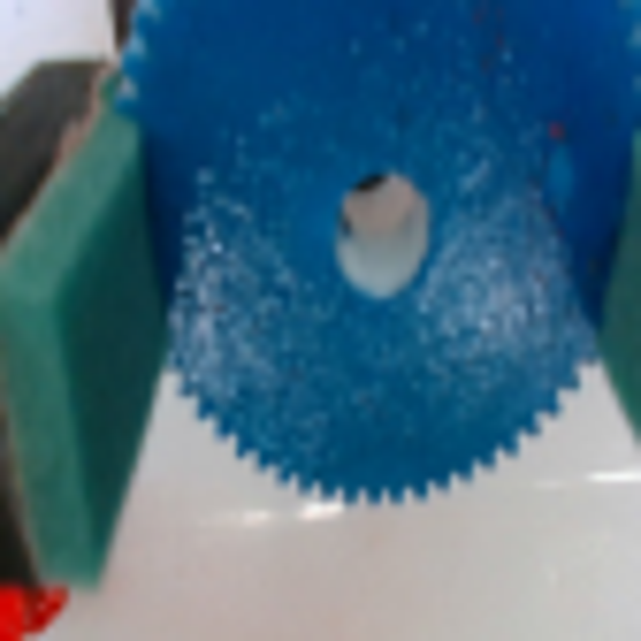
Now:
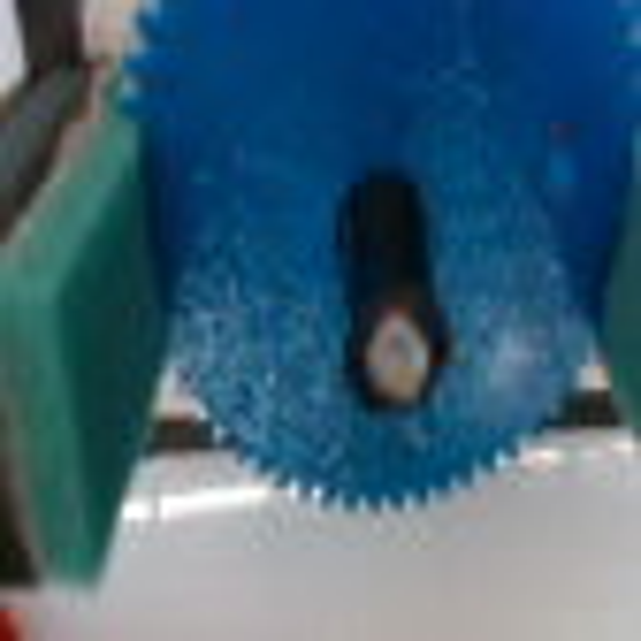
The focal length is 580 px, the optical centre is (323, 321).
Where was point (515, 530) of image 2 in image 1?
[547, 538]
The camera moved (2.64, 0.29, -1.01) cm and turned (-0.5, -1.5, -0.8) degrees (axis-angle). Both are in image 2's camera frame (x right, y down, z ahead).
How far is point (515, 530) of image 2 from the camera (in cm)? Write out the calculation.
Same point in image 1: (547, 538)
Lens distortion: too large to triangulate
Estimated depth: about 34.6 cm
